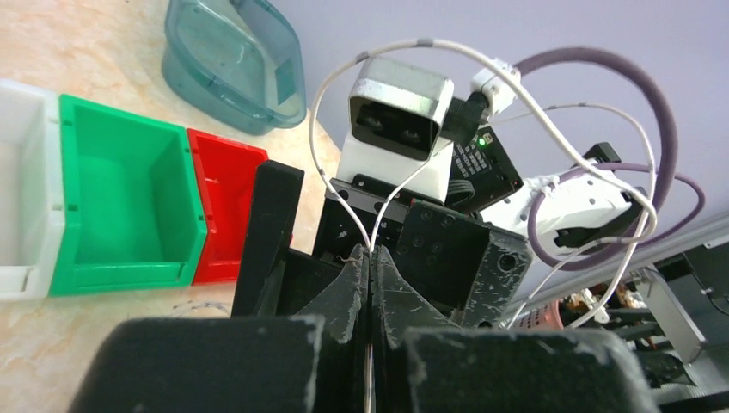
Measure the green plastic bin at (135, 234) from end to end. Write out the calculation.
True span ≈ 18.2 cm
Endpoints: (127, 289), (135, 115)
Apparent span = sqrt((135 - 127)^2 + (289 - 115)^2) = 174 px
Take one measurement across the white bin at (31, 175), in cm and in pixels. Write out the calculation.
True span ≈ 18.5 cm
Endpoints: (32, 87), (32, 298)
Apparent span = 298 - 87 = 211 px
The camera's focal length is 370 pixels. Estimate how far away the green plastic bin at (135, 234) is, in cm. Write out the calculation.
Depth = focal length * true span / apparent span = 370 * 18.2 / 174 = 38.7 cm
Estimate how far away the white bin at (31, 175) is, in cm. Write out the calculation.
Depth = focal length * true span / apparent span = 370 * 18.5 / 211 = 32.4 cm
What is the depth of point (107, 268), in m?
0.330
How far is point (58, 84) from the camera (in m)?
0.431
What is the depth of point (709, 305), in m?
0.841
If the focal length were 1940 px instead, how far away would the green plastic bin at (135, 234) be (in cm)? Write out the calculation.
Depth = focal length * true span / apparent span = 1940 * 18.2 / 174 = 202.9 cm
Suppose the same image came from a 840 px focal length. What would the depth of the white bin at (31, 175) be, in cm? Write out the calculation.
Depth = focal length * true span / apparent span = 840 * 18.5 / 211 = 73.6 cm
